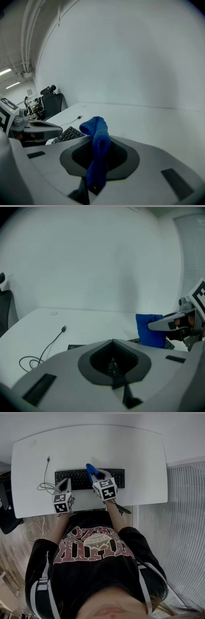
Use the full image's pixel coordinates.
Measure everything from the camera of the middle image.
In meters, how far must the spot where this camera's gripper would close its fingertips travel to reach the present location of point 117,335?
0.164

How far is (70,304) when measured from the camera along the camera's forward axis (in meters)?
0.440

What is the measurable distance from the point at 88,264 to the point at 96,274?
8.4 centimetres

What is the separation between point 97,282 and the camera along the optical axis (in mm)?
422

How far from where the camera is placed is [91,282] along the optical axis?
0.413m

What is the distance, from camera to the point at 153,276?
1.518 ft

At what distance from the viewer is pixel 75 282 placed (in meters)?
0.395

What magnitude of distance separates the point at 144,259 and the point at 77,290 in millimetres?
665

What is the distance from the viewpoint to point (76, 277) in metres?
0.383

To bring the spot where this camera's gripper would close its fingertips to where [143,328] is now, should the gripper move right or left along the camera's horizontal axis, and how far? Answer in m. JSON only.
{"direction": "right", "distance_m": 0.092}

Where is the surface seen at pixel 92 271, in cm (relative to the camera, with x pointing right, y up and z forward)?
(-7.8, 26.4, 38.6)

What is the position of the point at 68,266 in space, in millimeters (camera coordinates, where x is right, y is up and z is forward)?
(-242, 290, 341)

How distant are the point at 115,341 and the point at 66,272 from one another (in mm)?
486

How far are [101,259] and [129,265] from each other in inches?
9.11

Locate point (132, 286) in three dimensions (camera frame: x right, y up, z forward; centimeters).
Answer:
(26.0, 20.5, 47.5)

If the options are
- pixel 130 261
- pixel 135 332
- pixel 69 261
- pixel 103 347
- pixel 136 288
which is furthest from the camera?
pixel 136 288

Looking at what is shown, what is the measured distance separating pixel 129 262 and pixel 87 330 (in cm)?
57.9

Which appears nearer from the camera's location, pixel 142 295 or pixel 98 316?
pixel 98 316

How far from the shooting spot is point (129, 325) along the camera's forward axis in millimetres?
328

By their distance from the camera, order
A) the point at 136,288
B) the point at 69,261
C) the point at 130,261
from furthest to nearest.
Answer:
1. the point at 136,288
2. the point at 130,261
3. the point at 69,261

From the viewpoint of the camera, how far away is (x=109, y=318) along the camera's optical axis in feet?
1.298

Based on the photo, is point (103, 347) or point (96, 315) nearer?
point (103, 347)

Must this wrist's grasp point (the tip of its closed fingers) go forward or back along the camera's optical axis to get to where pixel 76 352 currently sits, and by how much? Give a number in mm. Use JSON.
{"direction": "back", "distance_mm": 44}

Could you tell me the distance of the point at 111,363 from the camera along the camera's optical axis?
11.9 centimetres

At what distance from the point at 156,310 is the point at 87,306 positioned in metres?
0.799

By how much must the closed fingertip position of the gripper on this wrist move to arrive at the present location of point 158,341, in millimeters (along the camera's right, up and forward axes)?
(121, -36, 2)

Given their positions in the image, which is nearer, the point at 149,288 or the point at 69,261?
the point at 69,261
